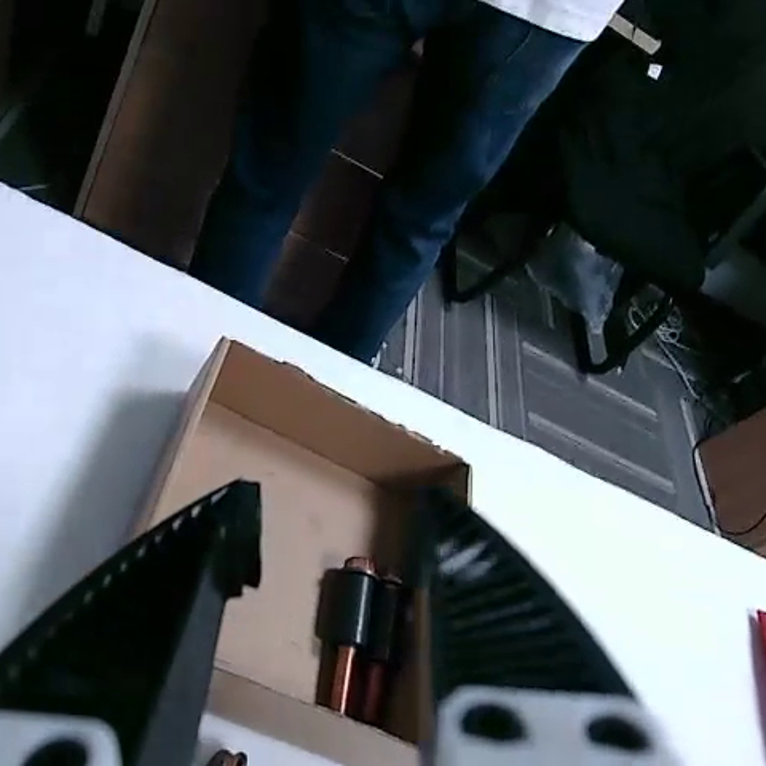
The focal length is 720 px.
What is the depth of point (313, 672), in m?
0.349
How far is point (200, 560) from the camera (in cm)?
10.7
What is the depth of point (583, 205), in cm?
161.4
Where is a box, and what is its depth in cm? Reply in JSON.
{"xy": [340, 471], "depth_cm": 42.6}
